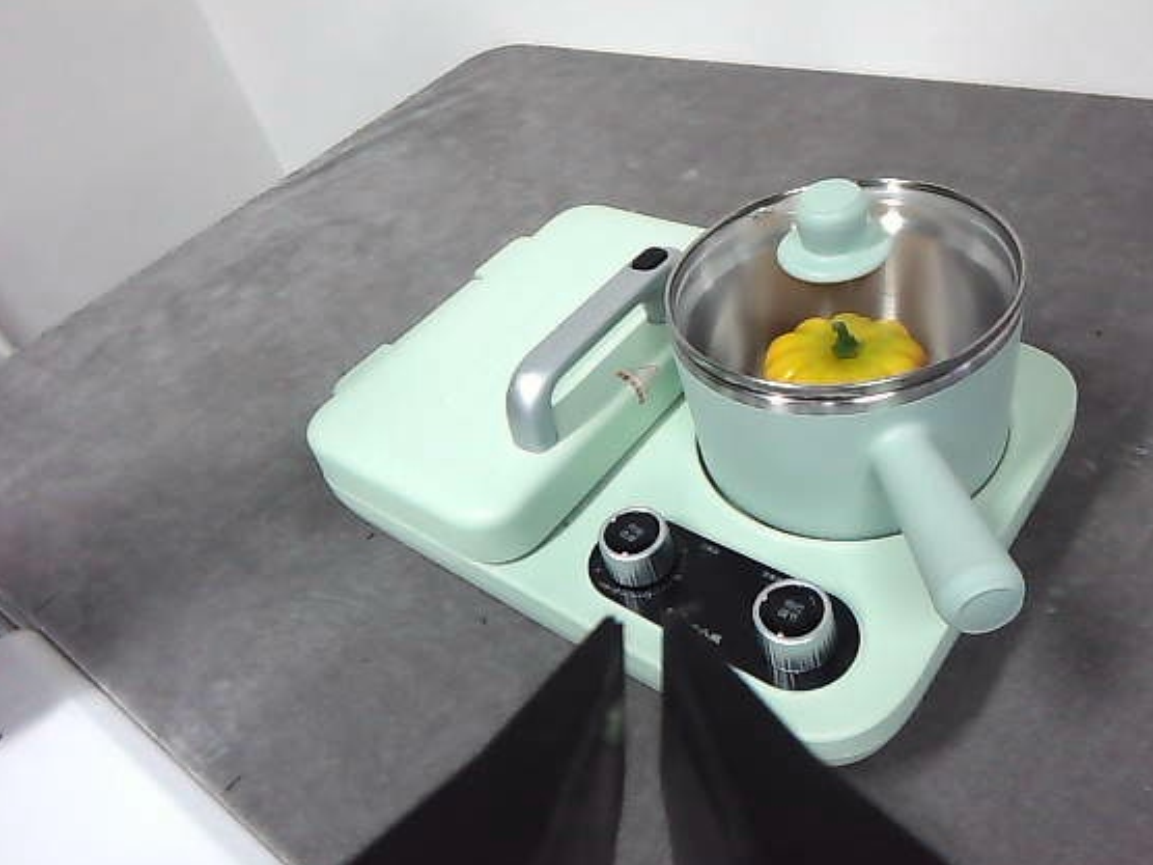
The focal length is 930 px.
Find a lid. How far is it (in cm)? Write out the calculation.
Pixel: (905, 249)
Endpoints: (666, 295), (1021, 295)
Apparent size = 1021 - 666 = 355 px
Physical size ≈ 15.2 cm
Depth = focal length * physical size / apparent size = 930 * 15.2 / 355 = 39.8 cm
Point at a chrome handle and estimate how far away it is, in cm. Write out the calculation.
Pixel: (637, 285)
Endpoints: (510, 433), (675, 249)
Apparent size = sqrt((675 - 510)^2 + (433 - 249)^2) = 247 px
Physical size ≈ 13.3 cm
Depth = focal length * physical size / apparent size = 930 * 13.3 / 247 = 50.1 cm
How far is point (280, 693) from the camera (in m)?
0.499
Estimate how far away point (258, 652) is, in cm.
52.2
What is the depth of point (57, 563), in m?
0.613
